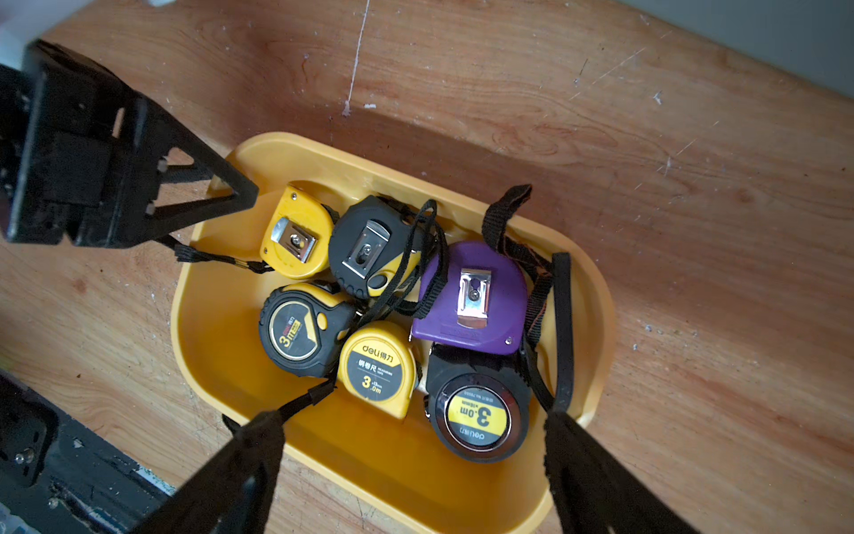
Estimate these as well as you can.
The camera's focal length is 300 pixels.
Prompt: sideways offset the rounded yellow tape measure at <376, 365> vs gripper
Use inches. Reply in plain English.
Response: The left/right gap between the gripper fingers and the rounded yellow tape measure at <376, 365> measures 1.1 inches to the left.

Prompt: sideways offset the purple tape measure at <472, 296> vs gripper
Use inches. Reply in plain English.
Response: The left/right gap between the gripper fingers and the purple tape measure at <472, 296> measures 1.1 inches to the right.

Prompt: sideways offset the round black tape measure at <478, 416> vs gripper
Use inches. Reply in plain English.
Response: The left/right gap between the gripper fingers and the round black tape measure at <478, 416> measures 1.3 inches to the right.

